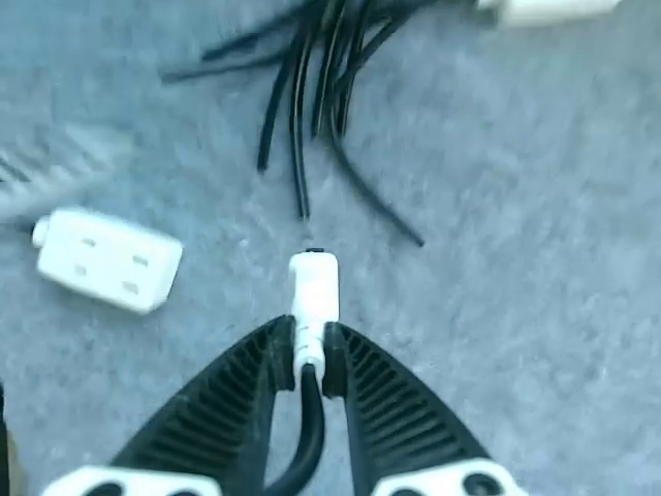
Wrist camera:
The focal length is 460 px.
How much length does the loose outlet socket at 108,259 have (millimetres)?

~57 millimetres.

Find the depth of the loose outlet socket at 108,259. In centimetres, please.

~18.4 centimetres.

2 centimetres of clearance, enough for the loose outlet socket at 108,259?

No.

